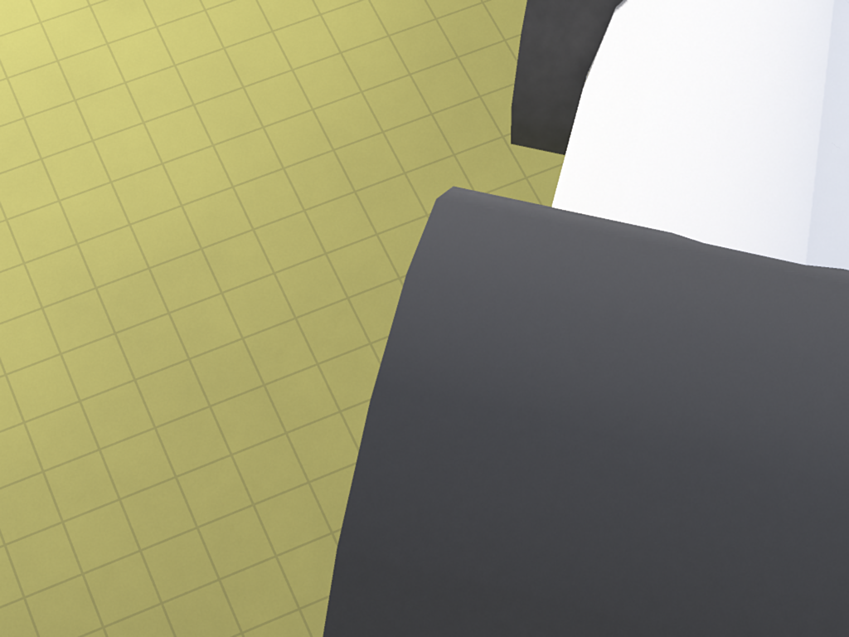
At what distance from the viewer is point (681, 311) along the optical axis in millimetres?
312

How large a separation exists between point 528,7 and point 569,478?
0.579 feet

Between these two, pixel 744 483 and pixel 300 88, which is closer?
pixel 744 483

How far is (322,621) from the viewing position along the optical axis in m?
0.59

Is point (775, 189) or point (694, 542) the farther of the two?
point (775, 189)

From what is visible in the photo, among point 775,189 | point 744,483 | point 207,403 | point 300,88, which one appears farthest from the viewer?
point 300,88

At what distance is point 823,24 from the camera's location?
0.40 m

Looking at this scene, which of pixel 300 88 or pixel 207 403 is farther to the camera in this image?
pixel 300 88

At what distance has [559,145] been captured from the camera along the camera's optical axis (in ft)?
1.58

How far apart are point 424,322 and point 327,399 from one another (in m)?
0.32

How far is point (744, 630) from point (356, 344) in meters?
0.35

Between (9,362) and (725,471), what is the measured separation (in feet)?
1.27

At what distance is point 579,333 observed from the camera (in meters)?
0.31

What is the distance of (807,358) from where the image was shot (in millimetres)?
306

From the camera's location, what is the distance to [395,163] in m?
0.67

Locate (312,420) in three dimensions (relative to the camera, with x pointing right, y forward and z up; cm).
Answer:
(-3.8, 62.4, -3.4)

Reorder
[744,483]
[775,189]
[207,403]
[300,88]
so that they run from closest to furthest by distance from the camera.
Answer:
[744,483] < [775,189] < [207,403] < [300,88]

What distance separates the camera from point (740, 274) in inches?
12.73

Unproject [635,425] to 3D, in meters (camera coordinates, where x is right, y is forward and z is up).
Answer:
(0.034, 0.299, -0.017)

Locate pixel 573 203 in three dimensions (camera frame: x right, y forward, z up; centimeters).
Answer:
(3.1, 38.3, 2.4)

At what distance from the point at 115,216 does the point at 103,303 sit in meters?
0.04

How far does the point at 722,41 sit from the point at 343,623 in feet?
0.53

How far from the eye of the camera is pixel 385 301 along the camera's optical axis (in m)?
0.65
